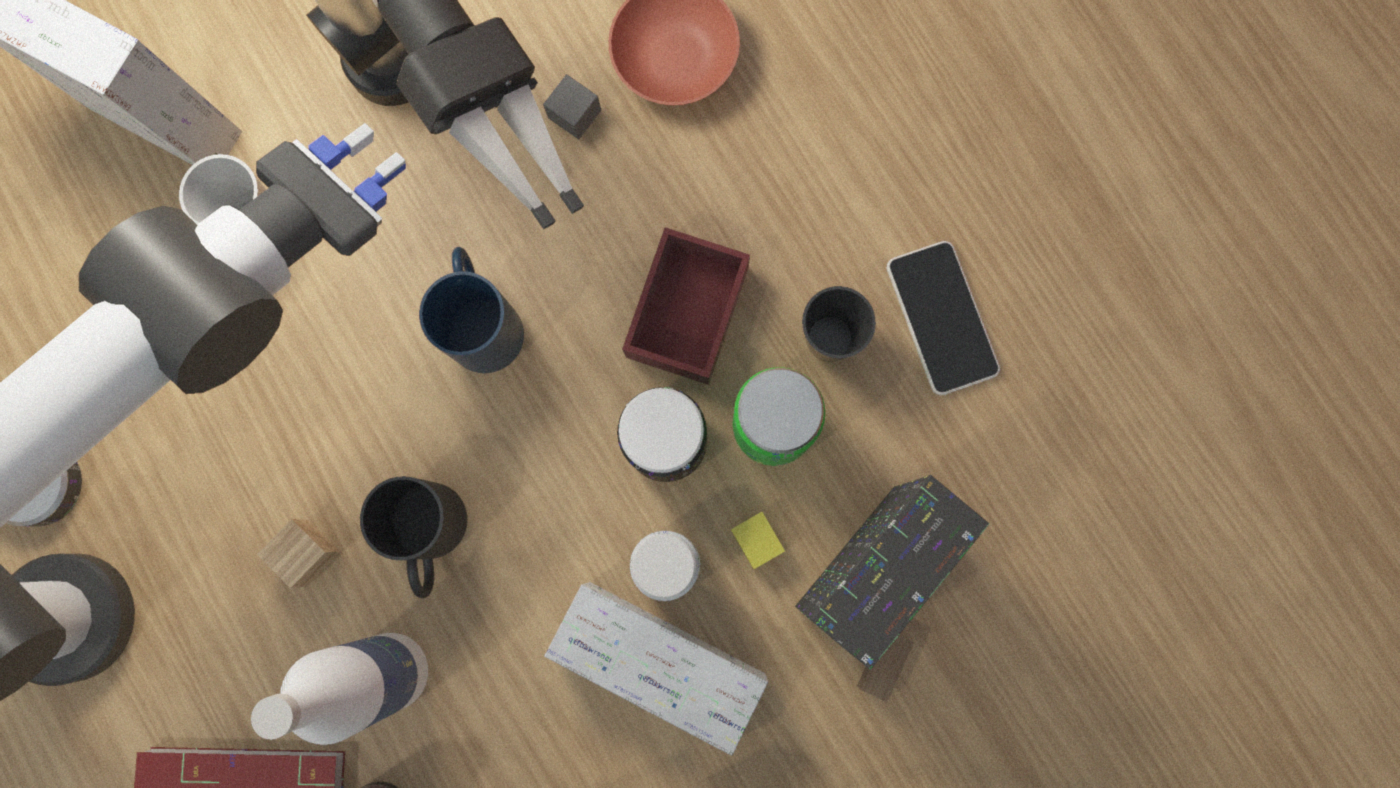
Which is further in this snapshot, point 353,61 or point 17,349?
point 17,349

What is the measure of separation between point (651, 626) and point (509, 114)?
473mm

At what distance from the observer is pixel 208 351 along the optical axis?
82.5cm

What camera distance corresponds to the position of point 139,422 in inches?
45.57

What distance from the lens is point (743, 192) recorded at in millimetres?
1181

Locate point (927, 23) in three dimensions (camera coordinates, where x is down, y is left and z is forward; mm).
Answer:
(-391, -240, 1203)

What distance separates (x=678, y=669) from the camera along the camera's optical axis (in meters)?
1.047

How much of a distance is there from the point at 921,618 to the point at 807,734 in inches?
6.26

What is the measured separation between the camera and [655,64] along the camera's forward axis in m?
1.196

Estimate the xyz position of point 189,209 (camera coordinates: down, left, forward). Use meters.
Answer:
(-0.177, 0.490, 1.093)

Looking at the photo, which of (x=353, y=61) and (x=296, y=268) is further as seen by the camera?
(x=296, y=268)

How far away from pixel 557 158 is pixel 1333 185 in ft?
2.665

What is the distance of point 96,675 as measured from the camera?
1120 mm

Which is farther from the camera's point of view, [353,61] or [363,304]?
[363,304]

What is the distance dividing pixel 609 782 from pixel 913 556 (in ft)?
1.307

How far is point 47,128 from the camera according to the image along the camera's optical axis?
1.200 meters

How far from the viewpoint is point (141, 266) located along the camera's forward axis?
0.808 meters
